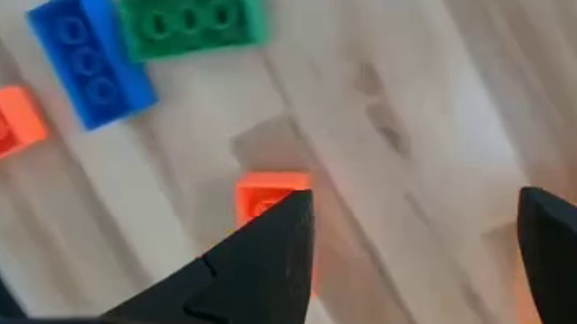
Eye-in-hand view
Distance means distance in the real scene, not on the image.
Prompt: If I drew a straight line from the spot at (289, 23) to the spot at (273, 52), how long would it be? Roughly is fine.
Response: 17 mm

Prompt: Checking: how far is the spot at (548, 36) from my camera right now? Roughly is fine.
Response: 224 mm

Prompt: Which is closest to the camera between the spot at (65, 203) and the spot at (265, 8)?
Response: the spot at (265, 8)

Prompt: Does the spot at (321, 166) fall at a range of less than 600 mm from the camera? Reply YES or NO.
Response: YES

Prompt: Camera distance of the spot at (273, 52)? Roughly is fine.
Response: 265 mm

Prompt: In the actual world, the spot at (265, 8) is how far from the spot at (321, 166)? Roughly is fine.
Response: 85 mm

